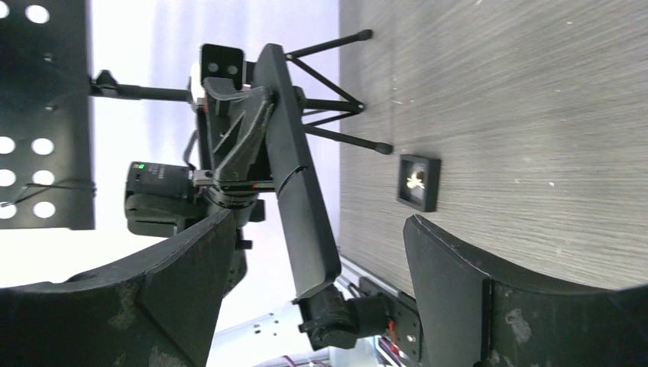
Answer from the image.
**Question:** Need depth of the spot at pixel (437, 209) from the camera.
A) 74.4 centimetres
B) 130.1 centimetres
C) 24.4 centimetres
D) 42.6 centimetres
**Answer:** D)

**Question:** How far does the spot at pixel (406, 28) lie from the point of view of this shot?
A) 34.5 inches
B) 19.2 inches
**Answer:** B)

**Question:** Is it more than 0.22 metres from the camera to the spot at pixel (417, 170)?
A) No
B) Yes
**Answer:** B)

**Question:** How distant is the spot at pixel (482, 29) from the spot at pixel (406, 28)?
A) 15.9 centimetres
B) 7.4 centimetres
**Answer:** A)

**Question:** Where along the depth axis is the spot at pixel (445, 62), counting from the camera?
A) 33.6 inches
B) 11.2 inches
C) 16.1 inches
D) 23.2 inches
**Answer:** C)

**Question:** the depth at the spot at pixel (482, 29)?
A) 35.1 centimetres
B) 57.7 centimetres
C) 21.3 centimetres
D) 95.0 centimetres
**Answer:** A)

